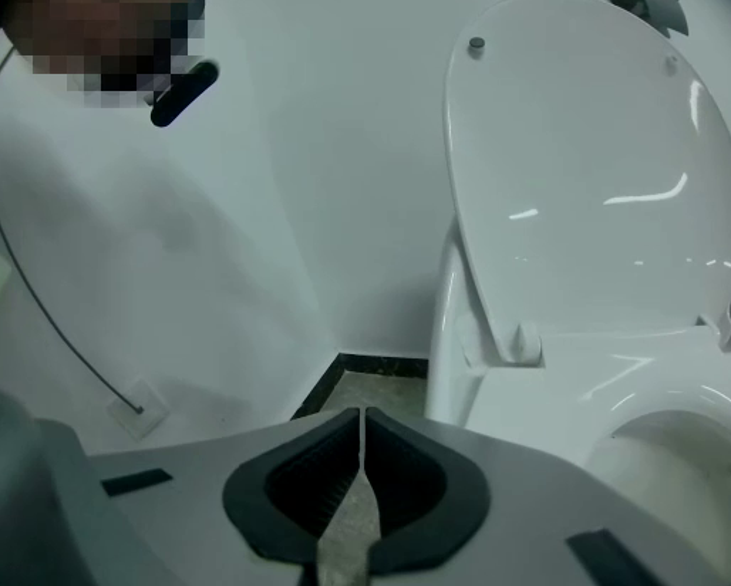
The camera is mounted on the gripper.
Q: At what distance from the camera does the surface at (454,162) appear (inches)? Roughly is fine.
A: ~7 in
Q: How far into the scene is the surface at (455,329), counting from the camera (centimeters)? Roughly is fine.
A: ~19 cm
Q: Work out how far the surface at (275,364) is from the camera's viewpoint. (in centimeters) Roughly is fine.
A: ~58 cm
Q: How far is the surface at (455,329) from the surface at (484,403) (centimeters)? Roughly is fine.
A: ~7 cm
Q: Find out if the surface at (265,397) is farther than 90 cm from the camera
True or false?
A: false
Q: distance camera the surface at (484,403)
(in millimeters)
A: ~139 mm
